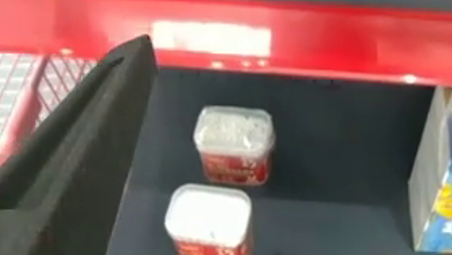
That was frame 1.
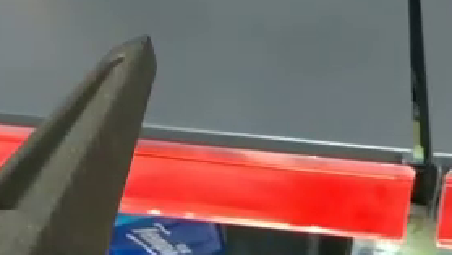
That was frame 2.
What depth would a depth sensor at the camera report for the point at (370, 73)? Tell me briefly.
Around 28.0 centimeters.
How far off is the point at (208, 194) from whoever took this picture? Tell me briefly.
Approximately 28.6 centimeters.
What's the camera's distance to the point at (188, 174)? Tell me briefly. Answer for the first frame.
It's about 71.1 centimeters away.
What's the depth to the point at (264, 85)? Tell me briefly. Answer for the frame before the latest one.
I'd say 77.5 centimeters.
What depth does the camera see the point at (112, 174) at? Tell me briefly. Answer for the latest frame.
I'd estimate 10.7 centimeters.
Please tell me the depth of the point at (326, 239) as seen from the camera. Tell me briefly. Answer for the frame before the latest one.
The depth is 63.4 centimeters.
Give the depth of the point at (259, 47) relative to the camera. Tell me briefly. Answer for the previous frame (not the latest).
Close to 27.3 centimeters.
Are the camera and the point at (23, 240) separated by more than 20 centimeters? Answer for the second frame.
nope
